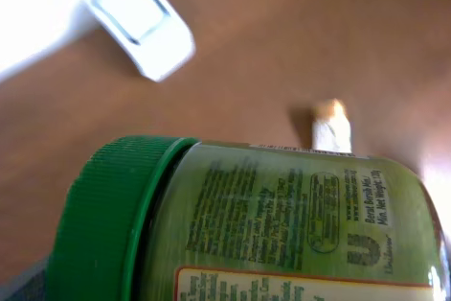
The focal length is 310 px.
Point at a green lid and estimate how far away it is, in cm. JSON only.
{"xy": [109, 227], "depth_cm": 6.8}
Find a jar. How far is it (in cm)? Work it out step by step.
Pixel: (308, 227)
Edge pixels: (59, 224), (439, 224)
Span in the image = 439 - 59 = 380 px
True span: about 8.8 cm
Distance from the camera = focal length * true span / span in the image = 310 * 8.8 / 380 = 7.2 cm
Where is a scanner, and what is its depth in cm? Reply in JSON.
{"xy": [141, 26], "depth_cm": 44.5}
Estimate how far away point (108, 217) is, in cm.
7.0
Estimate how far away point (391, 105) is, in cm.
52.9
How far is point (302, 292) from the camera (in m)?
0.061
